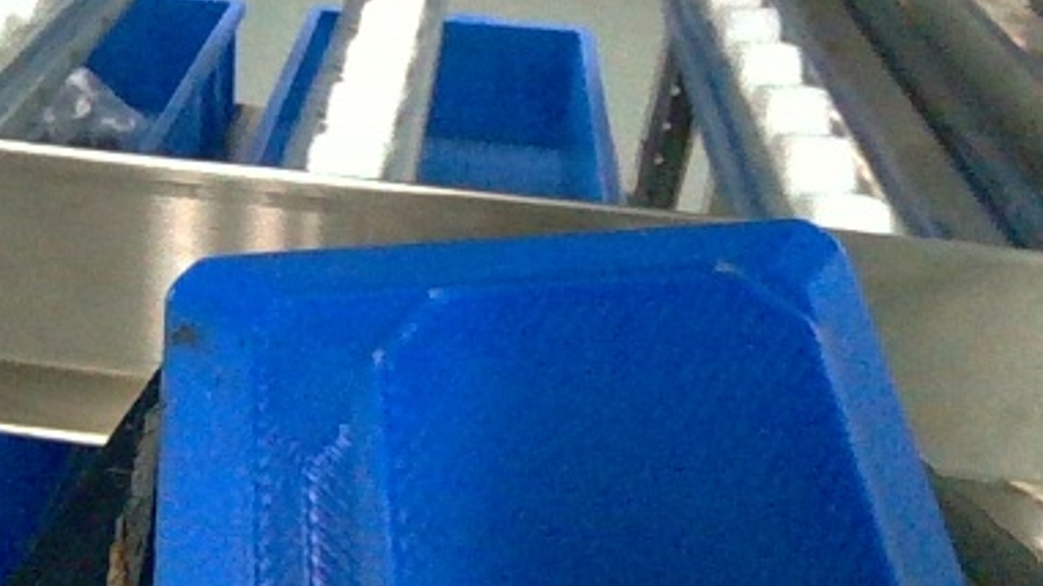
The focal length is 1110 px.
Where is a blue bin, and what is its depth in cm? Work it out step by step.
Pixel: (532, 502)
Edge pixels: (160, 494), (929, 494)
Apparent size = 929 - 160 = 769 px
Physical size ≈ 4.6 cm
Depth = focal length * physical size / apparent size = 1110 * 4.6 / 769 = 6.6 cm
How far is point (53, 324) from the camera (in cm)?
29.7
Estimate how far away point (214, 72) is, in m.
1.247
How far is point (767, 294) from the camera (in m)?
0.069
